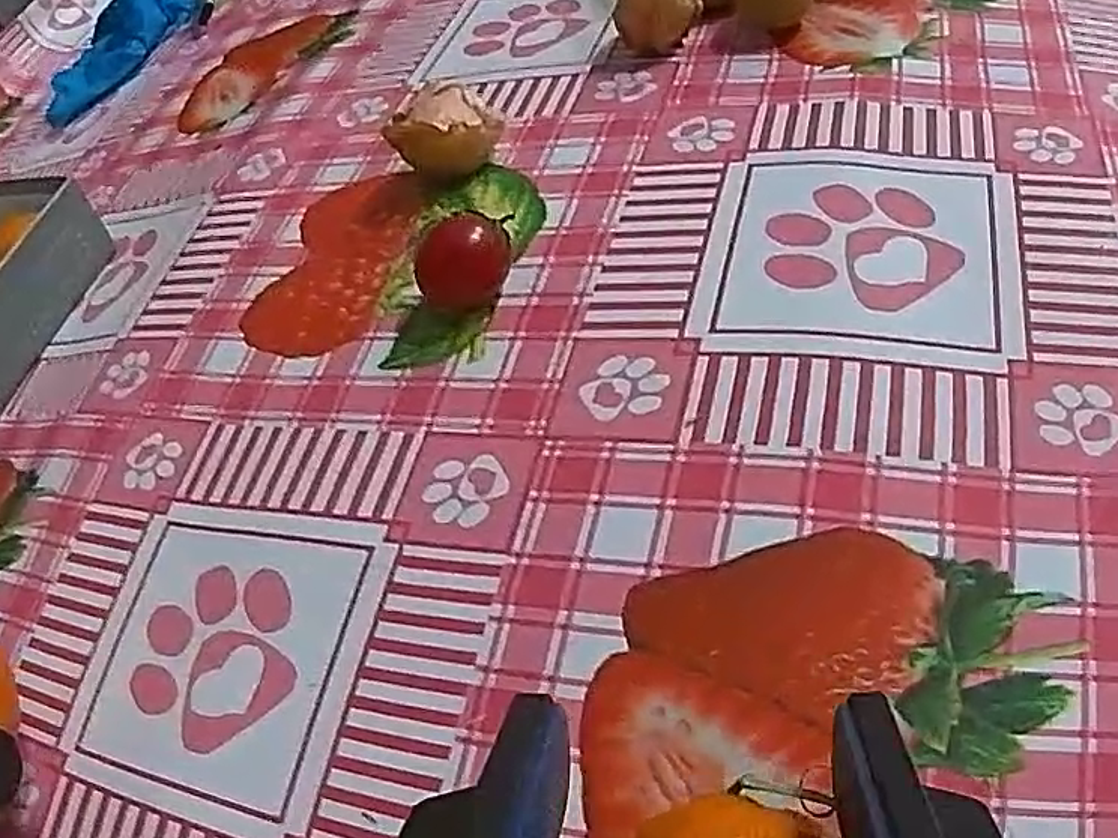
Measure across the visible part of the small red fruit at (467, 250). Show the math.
Real size ≈ 2.4 cm
Opposite edges: (439, 308), (485, 216)
Apparent size = √((485 - 439)² + (308 - 216)²) = 103 px
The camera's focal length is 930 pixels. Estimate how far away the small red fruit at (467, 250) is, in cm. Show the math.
Distance from the camera = focal length × real size / apparent size = 930 × 2.4 / 103 = 21.7 cm
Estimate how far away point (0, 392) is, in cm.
23.9
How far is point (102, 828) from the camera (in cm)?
15.7
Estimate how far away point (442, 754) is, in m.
0.158
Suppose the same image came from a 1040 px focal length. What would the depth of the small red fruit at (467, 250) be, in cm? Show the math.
Distance from the camera = focal length × real size / apparent size = 1040 × 2.4 / 103 = 24.2 cm
